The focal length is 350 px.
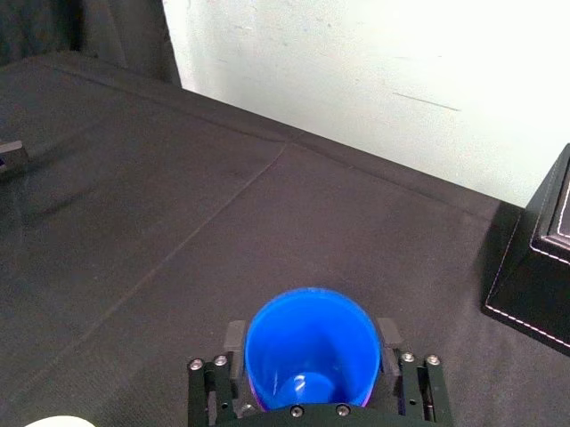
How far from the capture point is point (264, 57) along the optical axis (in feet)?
2.565

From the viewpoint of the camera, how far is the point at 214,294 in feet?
0.995

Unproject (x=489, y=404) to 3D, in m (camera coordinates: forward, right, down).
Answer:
(0.239, 0.138, 0.128)

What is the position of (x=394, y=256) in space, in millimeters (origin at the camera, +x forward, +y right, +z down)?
(329, 99, 35)

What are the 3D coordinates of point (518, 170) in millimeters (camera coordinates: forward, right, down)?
(602, 399, -85)

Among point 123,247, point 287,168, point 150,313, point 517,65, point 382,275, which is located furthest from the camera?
point 517,65

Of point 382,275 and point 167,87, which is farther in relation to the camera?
point 167,87

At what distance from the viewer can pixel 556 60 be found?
0.483m

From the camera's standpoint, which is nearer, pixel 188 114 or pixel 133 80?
pixel 188 114

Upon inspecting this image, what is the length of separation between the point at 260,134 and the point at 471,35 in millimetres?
357

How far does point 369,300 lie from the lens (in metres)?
0.297

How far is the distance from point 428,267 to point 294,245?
0.126m

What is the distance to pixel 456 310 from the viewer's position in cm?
28.9

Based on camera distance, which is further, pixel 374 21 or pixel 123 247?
pixel 374 21

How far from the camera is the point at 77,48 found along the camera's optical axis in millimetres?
736

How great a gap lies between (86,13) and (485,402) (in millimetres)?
911

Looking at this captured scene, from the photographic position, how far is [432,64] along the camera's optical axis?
583mm

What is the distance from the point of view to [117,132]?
48.6 cm

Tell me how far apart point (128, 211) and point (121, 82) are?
0.337 m

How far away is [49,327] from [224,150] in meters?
0.268

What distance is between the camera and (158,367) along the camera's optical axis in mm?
260

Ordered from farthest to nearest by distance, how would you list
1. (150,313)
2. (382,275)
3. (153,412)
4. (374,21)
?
1. (374,21)
2. (382,275)
3. (150,313)
4. (153,412)

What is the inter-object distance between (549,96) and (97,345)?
2.130 ft
